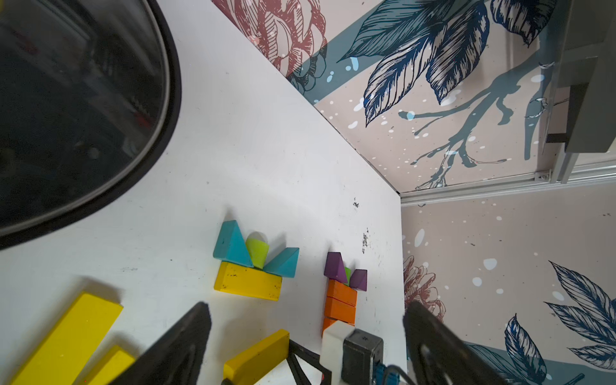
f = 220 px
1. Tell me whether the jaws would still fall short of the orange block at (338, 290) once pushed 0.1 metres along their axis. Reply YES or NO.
YES
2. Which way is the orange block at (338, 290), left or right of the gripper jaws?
right
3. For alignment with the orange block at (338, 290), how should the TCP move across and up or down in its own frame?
right 0.061 metres, down 0.259 metres
